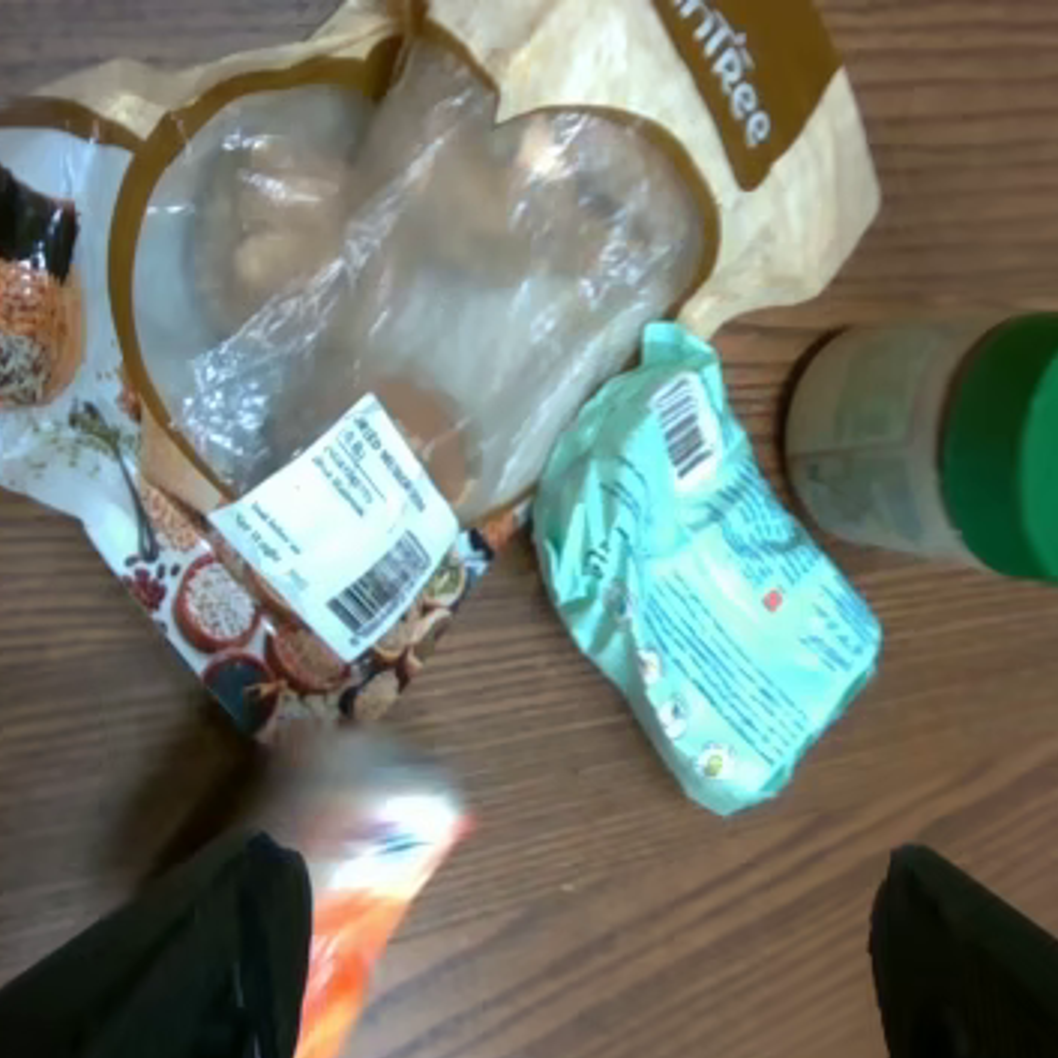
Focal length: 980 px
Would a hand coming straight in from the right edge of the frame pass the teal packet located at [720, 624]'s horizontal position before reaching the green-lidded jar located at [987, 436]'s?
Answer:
No.
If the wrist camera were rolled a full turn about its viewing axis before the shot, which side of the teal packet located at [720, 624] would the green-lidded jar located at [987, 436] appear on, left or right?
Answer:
Right.
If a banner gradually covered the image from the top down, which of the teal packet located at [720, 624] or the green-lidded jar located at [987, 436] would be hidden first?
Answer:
The green-lidded jar.
